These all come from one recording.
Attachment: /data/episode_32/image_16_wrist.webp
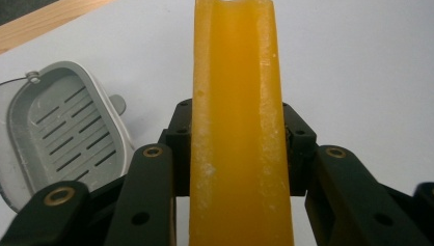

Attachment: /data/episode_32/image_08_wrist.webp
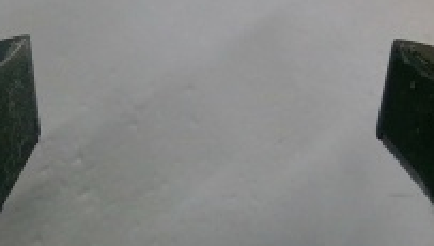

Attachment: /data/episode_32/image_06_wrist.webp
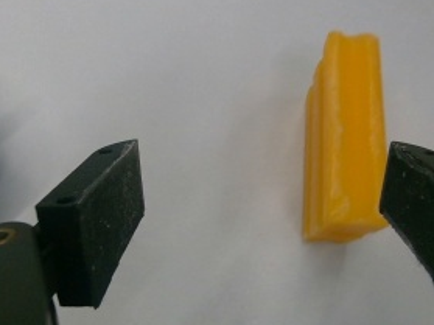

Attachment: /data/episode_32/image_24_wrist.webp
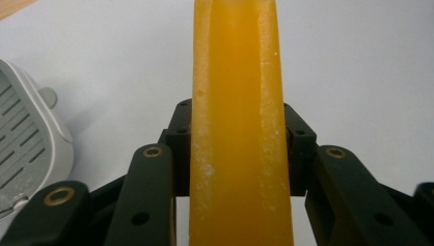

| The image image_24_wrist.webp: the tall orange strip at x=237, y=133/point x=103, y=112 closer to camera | the tall orange strip at x=237, y=133 |
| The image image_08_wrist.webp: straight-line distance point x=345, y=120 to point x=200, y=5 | 5.7 centimeters |
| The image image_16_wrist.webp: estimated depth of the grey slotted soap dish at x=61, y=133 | 18.7 centimeters |
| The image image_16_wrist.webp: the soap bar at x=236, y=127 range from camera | 7.8 centimeters |
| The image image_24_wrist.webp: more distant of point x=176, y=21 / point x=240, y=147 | point x=176, y=21 |
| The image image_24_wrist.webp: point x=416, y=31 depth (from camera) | 25.9 centimeters |
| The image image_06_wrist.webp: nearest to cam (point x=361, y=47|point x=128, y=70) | point x=361, y=47 |
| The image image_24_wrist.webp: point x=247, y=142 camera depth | 7.5 centimeters |
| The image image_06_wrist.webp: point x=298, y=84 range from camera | 25.1 centimeters |
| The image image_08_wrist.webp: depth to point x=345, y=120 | 14.4 centimeters |
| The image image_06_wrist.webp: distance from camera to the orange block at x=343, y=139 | 16.0 centimeters |
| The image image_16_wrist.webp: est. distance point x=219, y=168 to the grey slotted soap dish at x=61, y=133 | 17.3 centimeters |
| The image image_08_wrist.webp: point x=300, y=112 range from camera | 14.2 centimeters |
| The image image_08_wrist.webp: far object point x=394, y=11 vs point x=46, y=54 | point x=394, y=11 |
